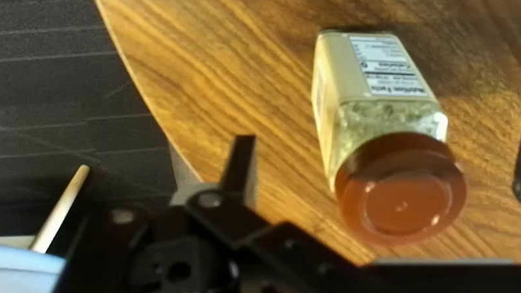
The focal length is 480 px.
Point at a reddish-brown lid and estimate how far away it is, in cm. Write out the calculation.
Position in the image: (400, 185)
Endpoints: (340, 208), (458, 169)
Apparent span = √((458 - 340)² + (208 - 169)²) = 124 px
Physical span ≈ 4.2 cm
Depth = focal length · physical span / apparent span = 480 · 4.2 / 124 = 16.3 cm
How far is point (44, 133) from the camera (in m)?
1.54
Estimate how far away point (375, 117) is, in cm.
17.6
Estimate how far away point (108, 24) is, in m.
0.23
